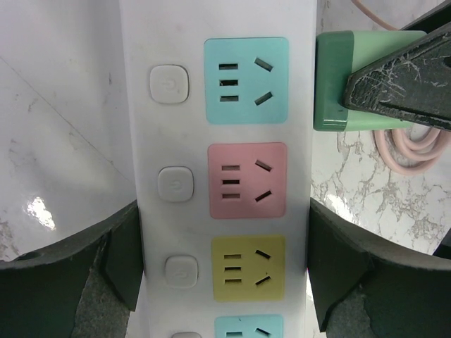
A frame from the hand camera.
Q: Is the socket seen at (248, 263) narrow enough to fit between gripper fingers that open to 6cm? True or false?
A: true
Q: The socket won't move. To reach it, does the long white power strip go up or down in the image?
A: down
